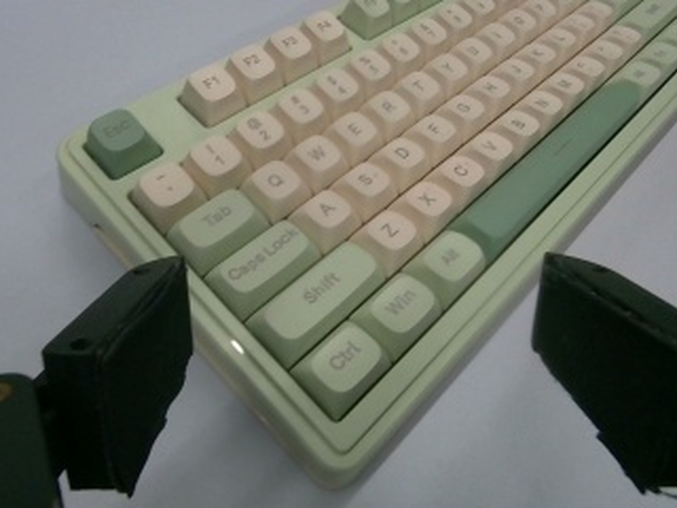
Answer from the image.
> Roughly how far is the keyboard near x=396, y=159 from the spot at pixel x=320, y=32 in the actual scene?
About 68 mm apart.
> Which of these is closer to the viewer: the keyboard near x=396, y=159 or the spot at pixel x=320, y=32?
That's the keyboard near x=396, y=159.
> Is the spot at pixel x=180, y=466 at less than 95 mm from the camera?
No.
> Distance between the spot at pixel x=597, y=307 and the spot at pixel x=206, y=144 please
They're about 120 mm apart.
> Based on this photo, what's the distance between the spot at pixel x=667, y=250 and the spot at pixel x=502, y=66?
Somewhere around 101 mm.
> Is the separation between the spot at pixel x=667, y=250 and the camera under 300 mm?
Yes.
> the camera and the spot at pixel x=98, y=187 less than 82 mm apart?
No.
